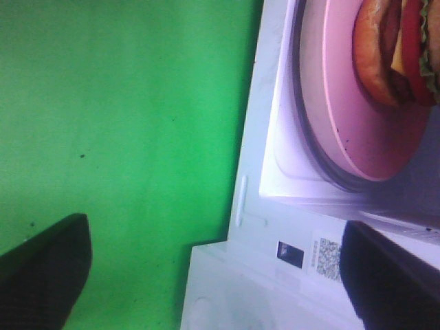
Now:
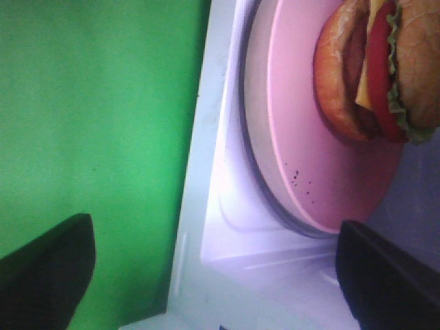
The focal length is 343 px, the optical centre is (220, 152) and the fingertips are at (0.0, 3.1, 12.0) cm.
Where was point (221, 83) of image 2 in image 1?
[276, 49]
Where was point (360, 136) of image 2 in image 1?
[392, 101]
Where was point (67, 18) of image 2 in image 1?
out of view
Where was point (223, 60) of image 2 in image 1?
[279, 30]
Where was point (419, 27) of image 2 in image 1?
out of view
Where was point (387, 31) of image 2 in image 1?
[419, 6]
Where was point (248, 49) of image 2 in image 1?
[304, 16]
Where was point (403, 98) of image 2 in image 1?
[432, 63]
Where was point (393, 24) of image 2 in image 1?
[425, 0]
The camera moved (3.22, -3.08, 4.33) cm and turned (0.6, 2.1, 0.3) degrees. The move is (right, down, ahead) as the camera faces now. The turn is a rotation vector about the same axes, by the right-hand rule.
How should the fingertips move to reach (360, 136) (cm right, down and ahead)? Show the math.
In image 1: (392, 101)
Lens distortion: small
Corrected for the turn = (392, 101) rotated by (-0.6, -2.1, -0.3) degrees = (376, 105)
Disparity in y = 105 - 136 = -31 px
Pixels from centre = 105 - 152 = -47 px
Depth = (focal length * move down - pixels from centre * move ahead) / disparity = (343 * (-3.08) - (-47) * 4.33) / (-31) = (-1056.44 - (-203.51)) / (-31) = -852.93 / (-31) = 27.5 cm
Right of the camera = (x - centre x) * depth / focal length = (360 - 220) * 27.5 / 343 = 11.2 cm
Down from the camera = (y - centre y) * depth / focal length = (136 - 152) * 27.5 / 343 = -1.3 cm
From the fingertips = (right, down, depth) - fingertips = (11.2, -1.3, 27.5) - (0.0, 3.1, 12.0) = (11.2, -4.4, 15.5) cm
Between the fingers? no
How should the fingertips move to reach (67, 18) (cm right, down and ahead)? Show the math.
In image 1: out of view, so can't triangulate
Estimated depth: about 19.7 cm
Right of the camera = (x - centre x) * depth / focal length = (67 - 220) * 19.7 / 343 = -8.8 cm
Down from the camera = (y - centre y) * depth / focal length = (18 - 152) * 19.7 / 343 = -7.7 cm
From the fingertips = (right, down, depth) - fingertips = (-8.8, -7.7, 19.7) - (0.0, 3.1, 12.0) = (-8.8, -10.8, 7.7) cm
Between the fingers? no
